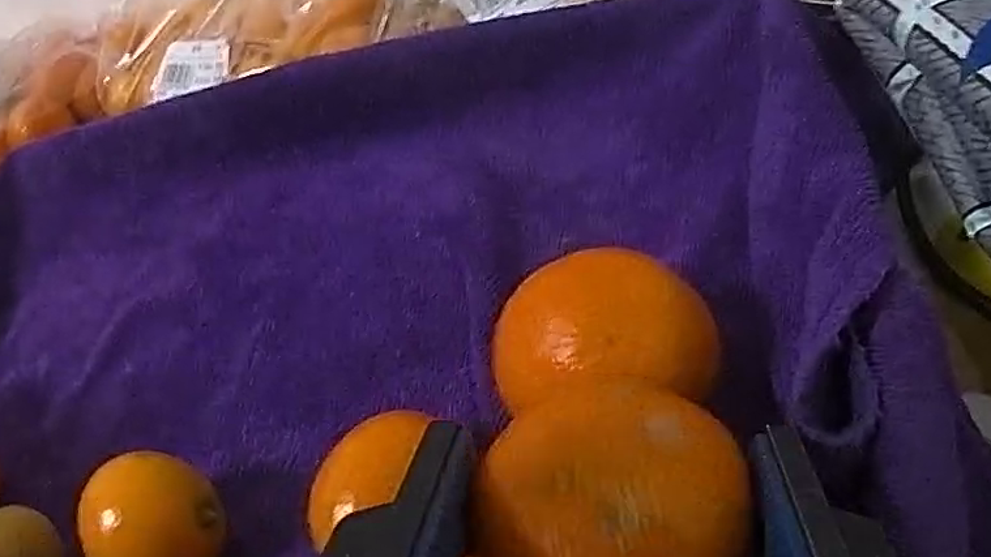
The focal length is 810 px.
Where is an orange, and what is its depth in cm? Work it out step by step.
Pixel: (597, 311)
Endpoints: (493, 336), (713, 318)
Apparent size = √((713 − 493)² + (336 − 318)²) = 221 px
Physical size ≈ 4.2 cm
Depth = focal length × physical size / apparent size = 810 × 4.2 / 221 = 15.4 cm
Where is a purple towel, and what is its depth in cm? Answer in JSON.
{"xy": [220, 275], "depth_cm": 23.7}
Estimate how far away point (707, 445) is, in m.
0.106
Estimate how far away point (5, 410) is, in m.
0.212
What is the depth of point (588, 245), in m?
0.208
